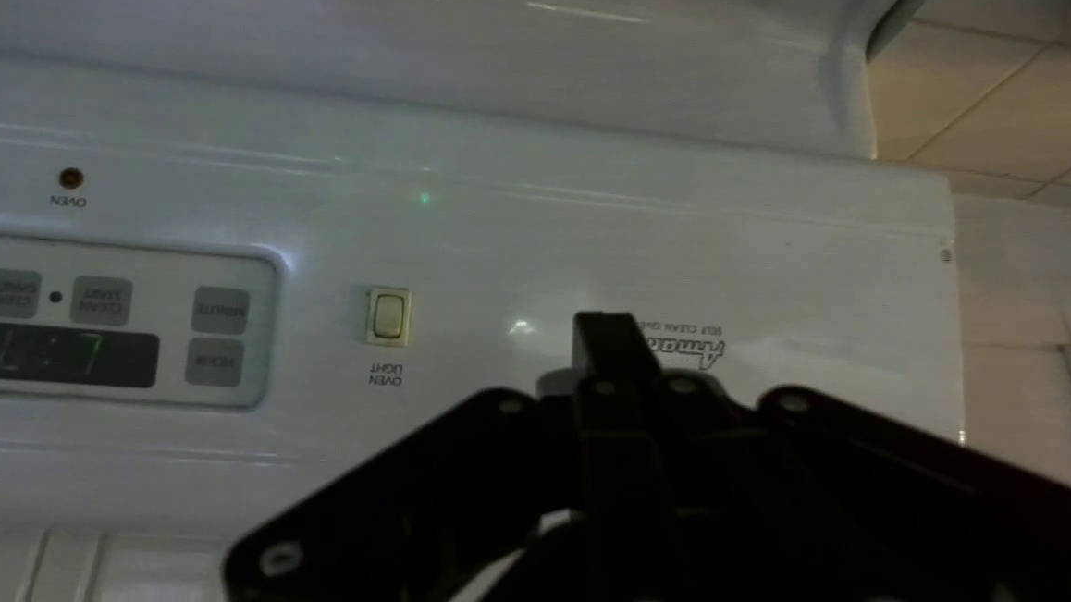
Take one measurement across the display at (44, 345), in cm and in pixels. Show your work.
Physical span ≈ 1.9 cm
Edges: (42, 381), (46, 326)
Apparent span = √((46 − 42)² + (381 − 326)²) = 55 px
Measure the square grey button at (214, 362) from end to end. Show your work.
Physical span ≈ 1.9 cm
Edges: (187, 360), (241, 364)
Apparent span = √((241 − 187)² + (364 − 360)²) = 54 px
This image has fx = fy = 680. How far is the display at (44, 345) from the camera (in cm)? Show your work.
Distance = focal length × physical span ÷ apparent span = 680 × 1.9 ÷ 55 = 23.5 cm
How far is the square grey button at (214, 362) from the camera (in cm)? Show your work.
Distance = focal length × physical span ÷ apparent span = 680 × 1.9 ÷ 54 = 23.9 cm
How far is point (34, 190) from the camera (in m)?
0.234
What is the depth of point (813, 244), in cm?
27.4
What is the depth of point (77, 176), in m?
0.237
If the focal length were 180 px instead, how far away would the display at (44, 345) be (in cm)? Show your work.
Distance = focal length × physical span ÷ apparent span = 180 × 1.9 ÷ 55 = 6.2 cm
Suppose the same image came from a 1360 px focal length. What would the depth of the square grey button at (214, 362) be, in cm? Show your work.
Distance = focal length × physical span ÷ apparent span = 1360 × 1.9 ÷ 54 = 47.9 cm
